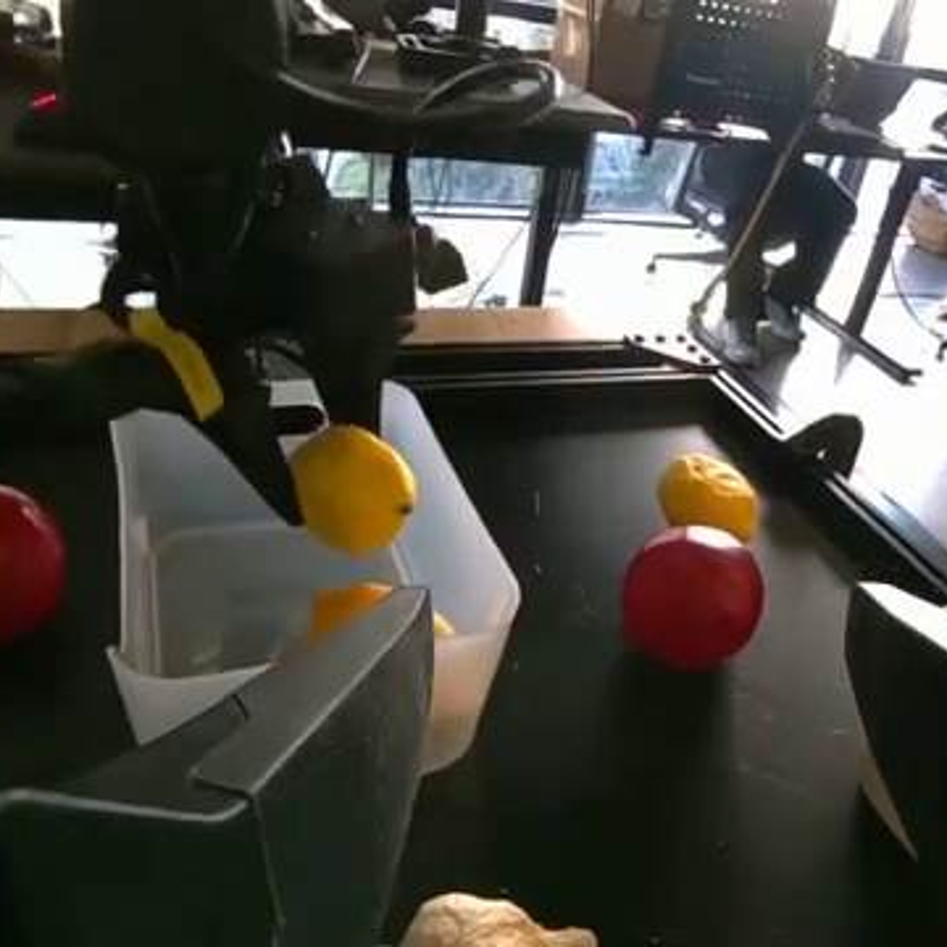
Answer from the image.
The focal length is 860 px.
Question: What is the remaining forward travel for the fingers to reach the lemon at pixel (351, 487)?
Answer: 21.9 centimetres

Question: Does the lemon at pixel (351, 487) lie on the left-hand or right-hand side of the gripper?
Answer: left

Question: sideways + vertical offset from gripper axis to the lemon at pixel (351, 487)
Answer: 10.1 centimetres left, then 6.8 centimetres down

